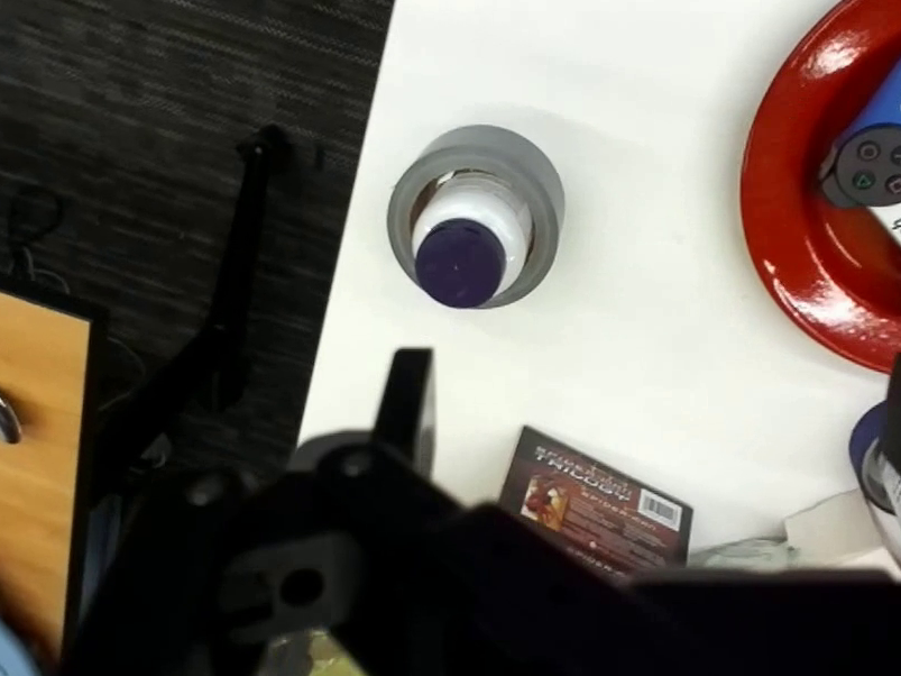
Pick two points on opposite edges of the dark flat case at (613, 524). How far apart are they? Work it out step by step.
Actual span ~ 13.9 cm
Opposite edges: (509, 472), (684, 560)
Span in pixels = sqrt((684 - 509)**2 + (560 - 472)**2) = 196 px
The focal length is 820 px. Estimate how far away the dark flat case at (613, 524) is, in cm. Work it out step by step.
Depth = focal length * actual span / span in pixels = 820 * 13.9 / 196 = 58.2 cm
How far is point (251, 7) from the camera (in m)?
1.247
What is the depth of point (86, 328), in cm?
67.3
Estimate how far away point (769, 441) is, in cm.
57.2
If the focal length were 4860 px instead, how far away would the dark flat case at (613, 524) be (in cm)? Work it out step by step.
Depth = focal length * actual span / span in pixels = 4860 * 13.9 / 196 = 344.7 cm
